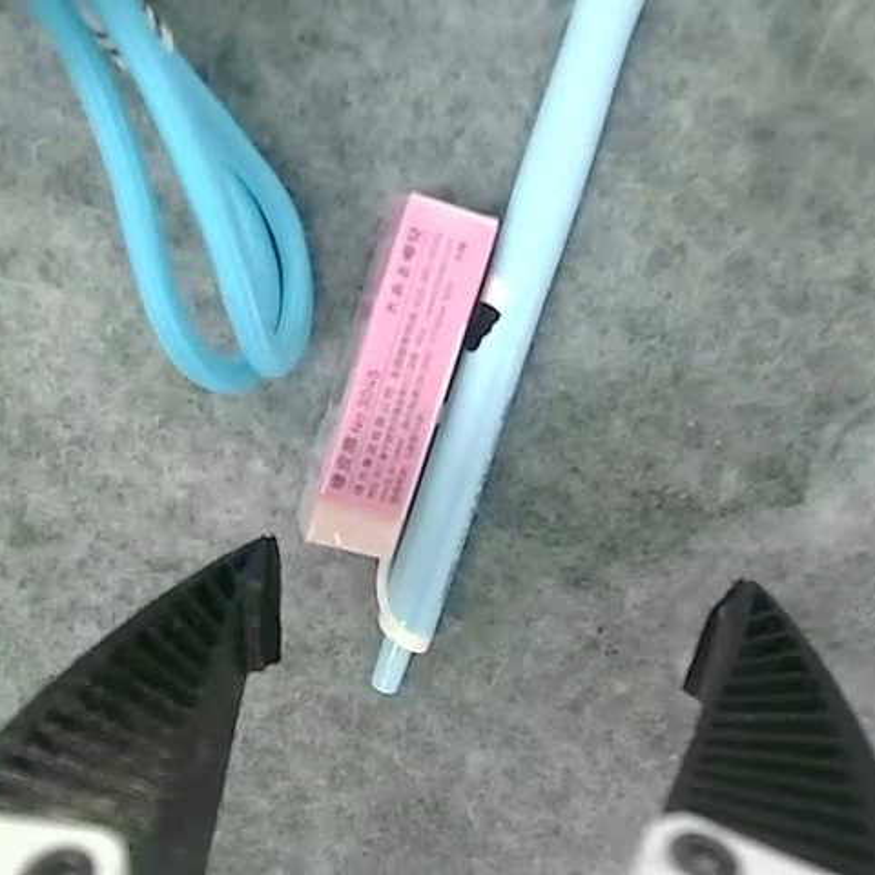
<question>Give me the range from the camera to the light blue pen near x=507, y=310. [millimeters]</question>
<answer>138</answer>
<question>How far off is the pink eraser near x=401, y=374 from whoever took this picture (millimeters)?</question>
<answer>134</answer>
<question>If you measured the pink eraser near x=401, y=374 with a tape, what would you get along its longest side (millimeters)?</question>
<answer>59</answer>
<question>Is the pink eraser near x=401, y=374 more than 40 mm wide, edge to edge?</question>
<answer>Nope.</answer>
